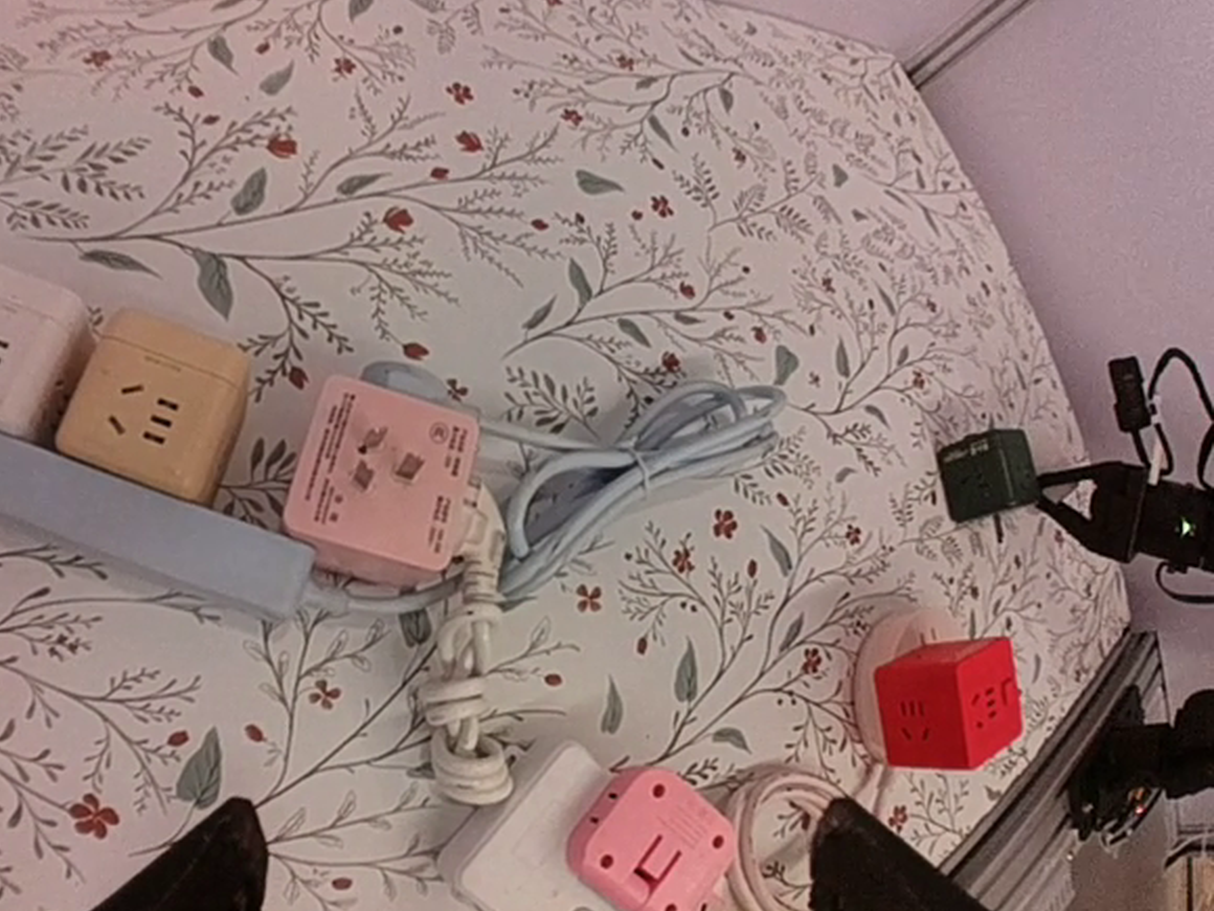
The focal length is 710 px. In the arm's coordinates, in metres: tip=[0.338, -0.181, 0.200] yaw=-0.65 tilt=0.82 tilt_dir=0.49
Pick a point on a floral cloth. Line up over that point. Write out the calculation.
Floral cloth: at (582, 202)
Going straight down, the gripper lands at: (335, 740)
Gap right in the image ≈ 0.115 m
Gap up in the image ≈ 0.292 m
Image right, in the arm's axes = (cos(yaw), sin(yaw)) = (cos(-0.65), sin(-0.65)) = (0.796, -0.605)
Image up, in the arm's axes = (-sin(yaw), cos(yaw)) = (0.605, 0.796)
Move = gap right × image right + gap up × image up = 0.115 × (0.796, -0.605) + 0.292 × (0.605, 0.796) = (0.268, 0.163) m
New position = tip + move = (0.338, -0.181) + (0.268, 0.163) = (0.606, -0.018) m
Length of the move = √(0.268² + 0.163²) = 0.314 m
Already lined up (within 0.02 m)? 0.314 ≥ 0.02, so no
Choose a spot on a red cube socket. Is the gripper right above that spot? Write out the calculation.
Red cube socket: at (951, 704)
Going straight down, the gripper lands at: (335, 740)
Gap right in the image ≈ 0.280 m
Gap up in the image ≈ 0.005 m
Image right, in the arm's axes = (cos(yaw), sin(yaw)) = (cos(-0.65), sin(-0.65)) = (0.796, -0.605)
Image up, in the arm's axes = (-sin(yaw), cos(yaw)) = (0.605, 0.796)
Move = gap right × image right + gap up × image up = 0.280 × (0.796, -0.605) + 0.005 × (0.605, 0.796) = (0.226, -0.165) m
New position = tip + move = (0.338, -0.181) + (0.226, -0.165) = (0.564, -0.346) m
Length of the move = √(0.226² + (-0.165)²) = 0.280 m
Lined up (within 0.02 m)? 0.280 ≥ 0.02, so no
